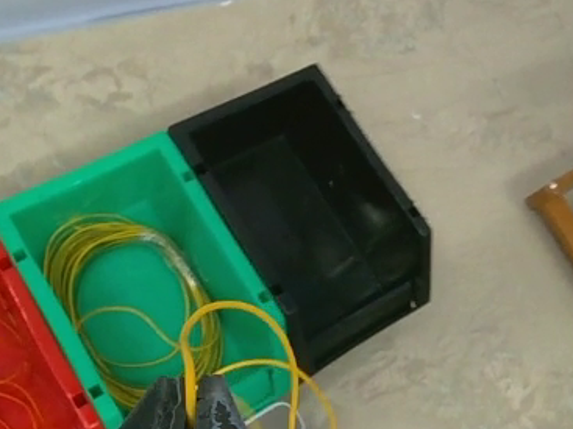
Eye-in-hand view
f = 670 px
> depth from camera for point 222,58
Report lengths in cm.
55 cm
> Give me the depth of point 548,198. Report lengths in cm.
56 cm
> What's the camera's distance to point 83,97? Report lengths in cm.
51 cm
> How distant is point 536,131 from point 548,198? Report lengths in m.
0.08 m
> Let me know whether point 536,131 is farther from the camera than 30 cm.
yep
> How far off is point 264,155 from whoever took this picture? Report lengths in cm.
53 cm
